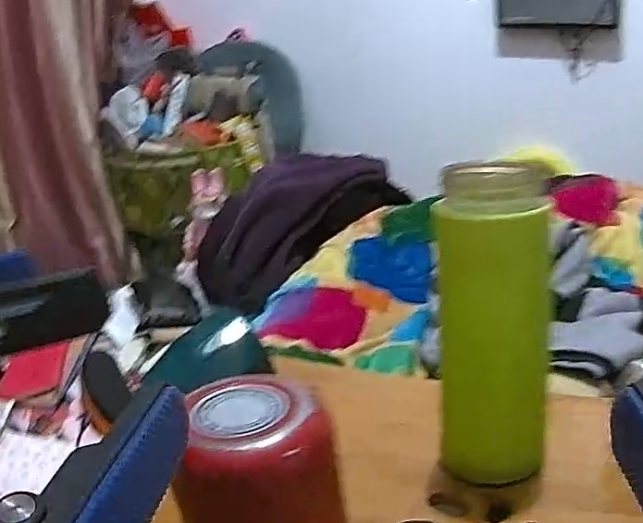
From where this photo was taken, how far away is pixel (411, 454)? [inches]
13.8 in
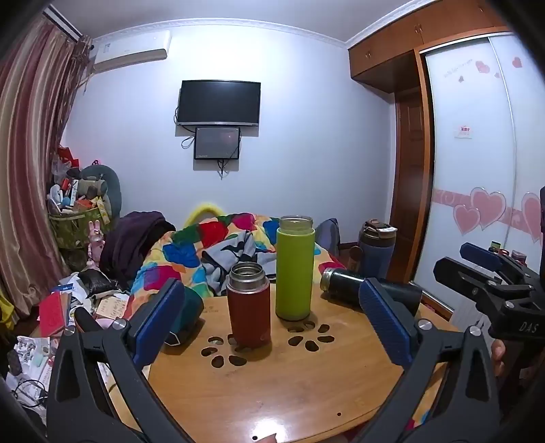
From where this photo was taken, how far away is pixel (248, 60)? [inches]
63.9 in
